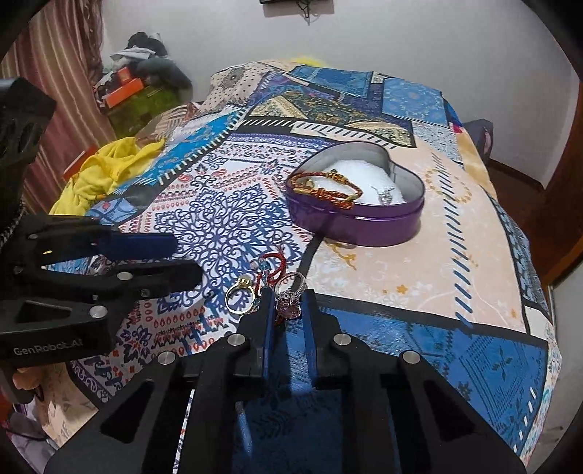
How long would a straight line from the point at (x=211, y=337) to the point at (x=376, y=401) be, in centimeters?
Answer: Close to 9.7 centimeters.
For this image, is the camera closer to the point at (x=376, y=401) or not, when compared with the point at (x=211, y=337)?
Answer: yes
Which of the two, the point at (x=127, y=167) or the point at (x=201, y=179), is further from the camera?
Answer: The point at (x=127, y=167), by depth.
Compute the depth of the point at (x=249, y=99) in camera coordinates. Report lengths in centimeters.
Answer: 44.9 centimeters, roughly.
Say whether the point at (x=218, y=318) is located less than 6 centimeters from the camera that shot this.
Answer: no
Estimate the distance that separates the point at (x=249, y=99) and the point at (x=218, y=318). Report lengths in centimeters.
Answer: 49.9 centimeters or so.
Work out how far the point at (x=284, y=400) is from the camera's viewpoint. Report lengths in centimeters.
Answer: It's 8.9 centimeters away.
